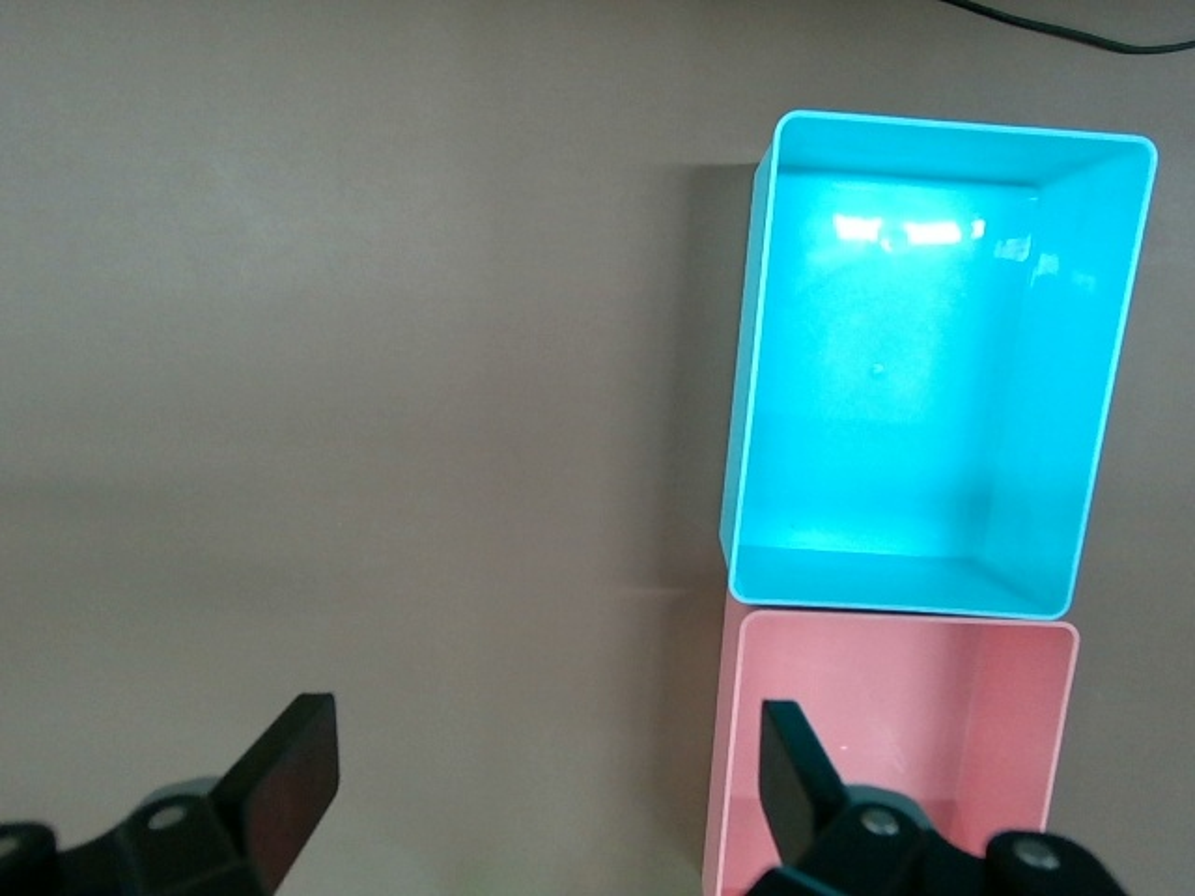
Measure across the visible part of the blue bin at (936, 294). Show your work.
Actual span ≈ 32.1 cm
Edge pixels: (912, 610), (959, 123)
Apparent span = √((959 - 912)² + (610 - 123)²) = 489 px
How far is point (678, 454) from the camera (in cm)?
57.9
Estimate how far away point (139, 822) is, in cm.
10.3
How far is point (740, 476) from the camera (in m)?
0.48
